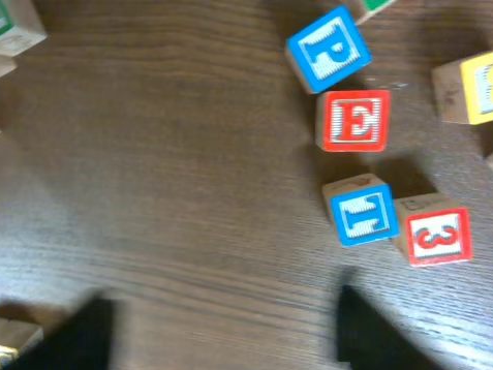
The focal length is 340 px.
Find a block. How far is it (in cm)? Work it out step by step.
Location: (328, 53)
Opposite edges: (311, 24), (343, 78)
Size in the image = √((343 - 311)² + (78 - 24)²) = 63 px
Real size ≈ 3.0 cm
Distance = focal length × real size / size in the image = 340 × 3.0 / 63 = 16.2 cm
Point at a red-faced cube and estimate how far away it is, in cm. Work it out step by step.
Location: (352, 110)
Opposite edges: (353, 91), (353, 151)
Size in the image = 151 - 91 = 60 px
Real size ≈ 3.0 cm
Distance = focal length × real size / size in the image = 340 × 3.0 / 60 = 17.0 cm
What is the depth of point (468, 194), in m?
0.194
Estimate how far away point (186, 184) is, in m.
0.224
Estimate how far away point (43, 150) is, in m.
0.236
